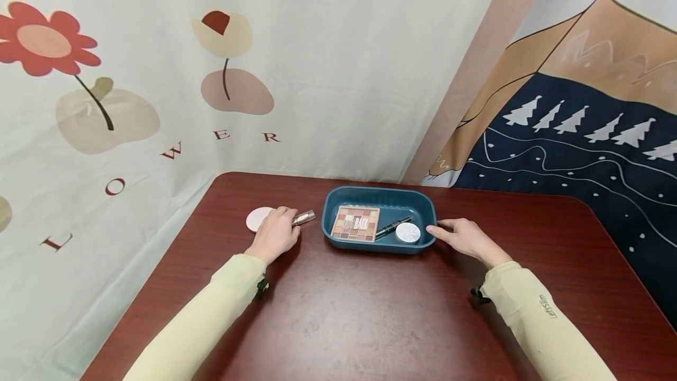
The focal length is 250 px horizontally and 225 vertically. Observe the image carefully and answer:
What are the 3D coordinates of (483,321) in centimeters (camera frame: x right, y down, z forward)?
(25.1, 26.9, 46.0)

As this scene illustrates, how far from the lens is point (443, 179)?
66.5 cm

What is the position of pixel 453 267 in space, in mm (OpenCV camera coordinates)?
(226, 184, 535)

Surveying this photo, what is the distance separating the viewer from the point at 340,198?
60.1cm

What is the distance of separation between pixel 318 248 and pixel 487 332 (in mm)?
364

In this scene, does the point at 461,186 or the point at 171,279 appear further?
the point at 461,186

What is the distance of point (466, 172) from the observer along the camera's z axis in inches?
25.04

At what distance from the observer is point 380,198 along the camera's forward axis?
0.625m

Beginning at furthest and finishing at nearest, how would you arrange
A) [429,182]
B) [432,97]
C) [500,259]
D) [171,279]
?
[429,182], [171,279], [432,97], [500,259]

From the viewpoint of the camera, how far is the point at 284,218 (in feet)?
1.660

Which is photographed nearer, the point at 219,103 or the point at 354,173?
the point at 219,103

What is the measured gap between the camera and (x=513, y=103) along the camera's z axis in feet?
1.554

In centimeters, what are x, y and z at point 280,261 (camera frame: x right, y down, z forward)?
(-14.6, 17.2, 53.6)

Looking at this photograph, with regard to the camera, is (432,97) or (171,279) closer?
(432,97)

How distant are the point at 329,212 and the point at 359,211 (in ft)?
0.239

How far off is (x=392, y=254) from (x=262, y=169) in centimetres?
42.3

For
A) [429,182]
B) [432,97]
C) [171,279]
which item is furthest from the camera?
[429,182]

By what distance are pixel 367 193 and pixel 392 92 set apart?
0.862ft

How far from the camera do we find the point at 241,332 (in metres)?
0.448

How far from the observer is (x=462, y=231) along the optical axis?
46.5cm

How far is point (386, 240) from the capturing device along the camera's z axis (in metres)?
0.562

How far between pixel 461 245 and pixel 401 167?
0.262 meters

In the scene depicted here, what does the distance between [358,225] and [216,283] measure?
0.302 meters
